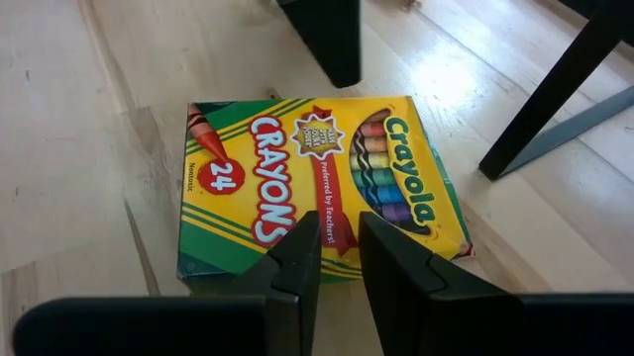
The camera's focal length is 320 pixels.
### What's the distance to the yellow-and-green crayon box at (317, 183) from the camera position in cm?
11.4 centimetres

### What depth does the camera see the surface at (510, 176) at in cm?
16.1 centimetres

### Estimate, in the real 3D scene, the distance from the yellow-and-green crayon box at (317, 183) to the surface at (569, 125). Use cm.
16.5 centimetres

### depth from camera for the surface at (368, 101)
Use cm.
14.0 centimetres

### is the surface at (569, 125) further away than 10 centimetres from cam
yes

### How far is the surface at (594, 223) from where the picture was taken in cm?
15.2 centimetres

